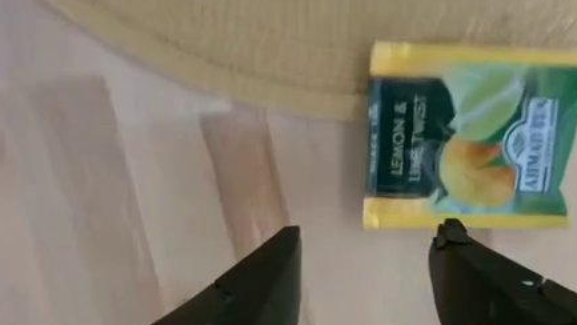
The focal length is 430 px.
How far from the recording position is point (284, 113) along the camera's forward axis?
15.7cm

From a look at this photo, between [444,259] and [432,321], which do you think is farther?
[432,321]

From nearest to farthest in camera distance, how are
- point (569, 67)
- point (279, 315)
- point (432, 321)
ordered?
point (279, 315)
point (569, 67)
point (432, 321)

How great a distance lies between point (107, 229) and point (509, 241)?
0.508ft

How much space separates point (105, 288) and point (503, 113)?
164 millimetres

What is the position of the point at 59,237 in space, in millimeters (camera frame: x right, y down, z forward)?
(-88, 29, 176)

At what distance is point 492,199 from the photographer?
149 millimetres

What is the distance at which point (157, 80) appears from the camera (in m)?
0.161

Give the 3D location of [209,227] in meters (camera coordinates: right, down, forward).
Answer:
(-0.029, 0.025, 0.169)

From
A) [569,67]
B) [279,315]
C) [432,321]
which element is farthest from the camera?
[432,321]

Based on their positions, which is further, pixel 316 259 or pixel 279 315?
pixel 316 259

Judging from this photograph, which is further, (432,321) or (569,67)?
(432,321)

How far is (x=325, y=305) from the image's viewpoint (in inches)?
6.65

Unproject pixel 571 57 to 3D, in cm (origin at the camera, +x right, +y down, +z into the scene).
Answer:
(9.7, -3.6, 14.0)

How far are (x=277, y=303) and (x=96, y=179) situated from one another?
0.387ft

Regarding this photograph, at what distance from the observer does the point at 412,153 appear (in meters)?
0.150

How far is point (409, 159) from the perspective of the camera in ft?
0.493

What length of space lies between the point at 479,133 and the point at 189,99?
4.07 inches

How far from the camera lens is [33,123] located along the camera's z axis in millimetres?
170

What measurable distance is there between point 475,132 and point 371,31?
0.166ft

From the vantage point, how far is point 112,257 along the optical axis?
0.175 meters

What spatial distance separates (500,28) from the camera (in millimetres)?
144

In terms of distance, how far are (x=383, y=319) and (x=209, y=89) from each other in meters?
0.110
